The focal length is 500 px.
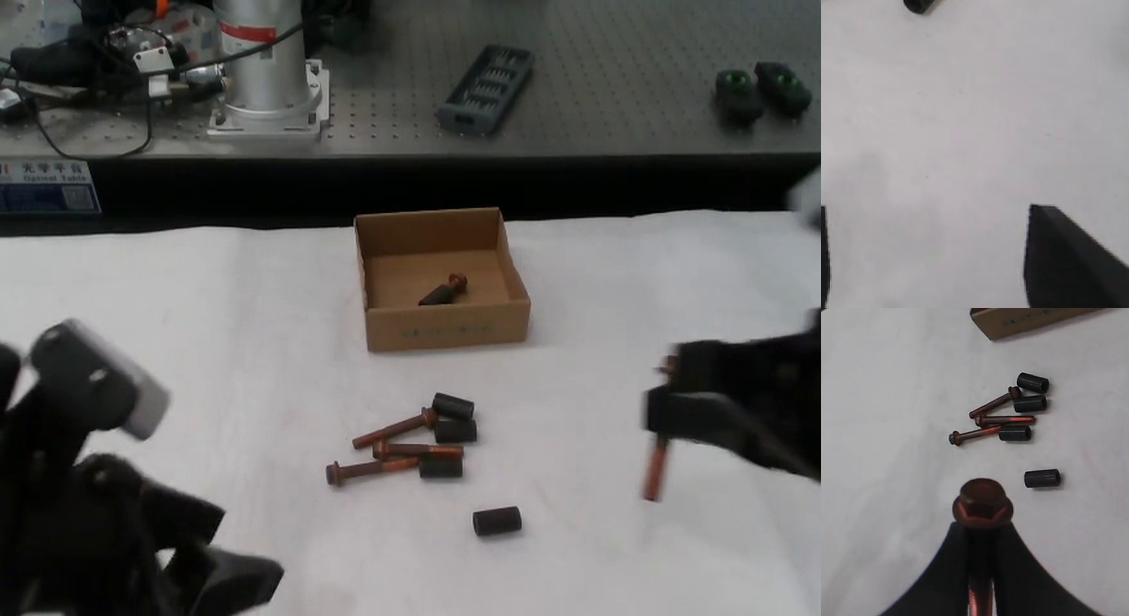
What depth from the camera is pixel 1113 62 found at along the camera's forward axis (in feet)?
1.082

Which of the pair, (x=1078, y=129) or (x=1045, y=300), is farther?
(x=1078, y=129)

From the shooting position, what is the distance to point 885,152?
26.7 cm

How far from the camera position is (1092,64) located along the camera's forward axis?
1.065 feet

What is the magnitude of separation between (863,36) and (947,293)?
15.0cm

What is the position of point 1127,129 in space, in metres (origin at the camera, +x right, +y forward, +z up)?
(0.092, 0.316, 0.016)

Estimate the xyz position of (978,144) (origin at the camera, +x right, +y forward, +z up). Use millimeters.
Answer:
(2, 284, 5)

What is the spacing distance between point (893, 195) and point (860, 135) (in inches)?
1.48

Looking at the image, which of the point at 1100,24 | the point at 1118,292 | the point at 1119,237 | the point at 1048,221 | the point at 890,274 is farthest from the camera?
the point at 1100,24

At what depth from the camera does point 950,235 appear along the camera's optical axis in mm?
263

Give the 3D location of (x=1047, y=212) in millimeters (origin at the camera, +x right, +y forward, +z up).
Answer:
(16, 117, -13)

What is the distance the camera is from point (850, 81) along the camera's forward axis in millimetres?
274

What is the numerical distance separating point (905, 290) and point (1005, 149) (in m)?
0.095

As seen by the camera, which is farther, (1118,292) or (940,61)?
(940,61)

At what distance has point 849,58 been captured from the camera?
27.8 cm

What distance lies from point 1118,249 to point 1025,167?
65 millimetres

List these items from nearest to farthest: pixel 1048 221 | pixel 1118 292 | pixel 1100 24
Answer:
1. pixel 1118 292
2. pixel 1048 221
3. pixel 1100 24

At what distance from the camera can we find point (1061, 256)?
0.095 m

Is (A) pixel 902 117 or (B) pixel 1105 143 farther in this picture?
(B) pixel 1105 143

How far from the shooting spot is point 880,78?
28.0cm

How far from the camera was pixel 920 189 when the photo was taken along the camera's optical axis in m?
0.266

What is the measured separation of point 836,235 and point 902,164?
51mm

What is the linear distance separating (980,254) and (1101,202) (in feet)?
0.256
